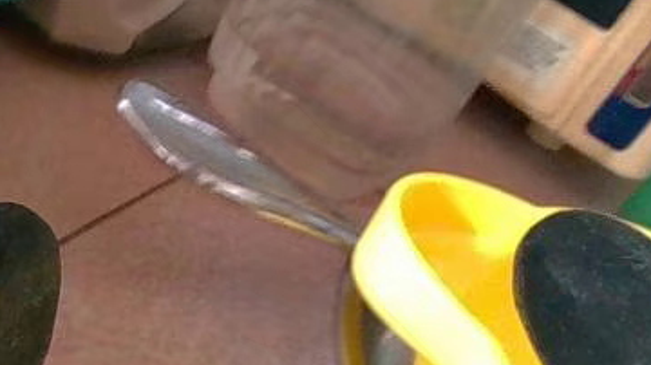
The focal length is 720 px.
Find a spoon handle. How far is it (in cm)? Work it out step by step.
Location: (207, 158)
Endpoints: (122, 96), (329, 241)
Apparent size = sqrt((329 - 122)^2 + (241 - 96)^2) = 253 px
Real size ≈ 8.4 cm
Depth = focal length * real size / apparent size = 720 * 8.4 / 253 = 23.9 cm
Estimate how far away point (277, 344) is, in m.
0.185
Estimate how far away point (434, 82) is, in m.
0.239
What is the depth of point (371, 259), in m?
0.144
